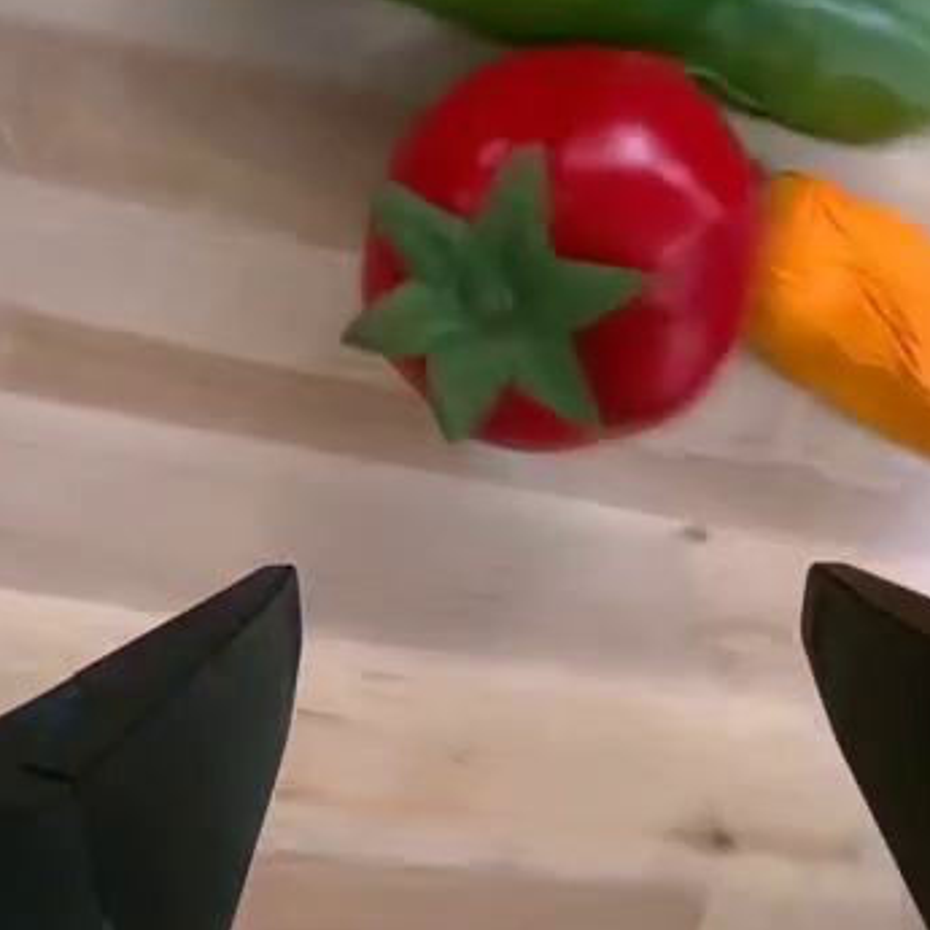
True or false: from the camera, it is false that the green cucumber is right of the orange carrot? true
Which of the green cucumber or the orange carrot would a right-to-left scan of the image pass over first? the orange carrot
Scanning upward from the bottom edge of the image, which of the green cucumber or the red pepper at <540, 235> do you hit last? the green cucumber
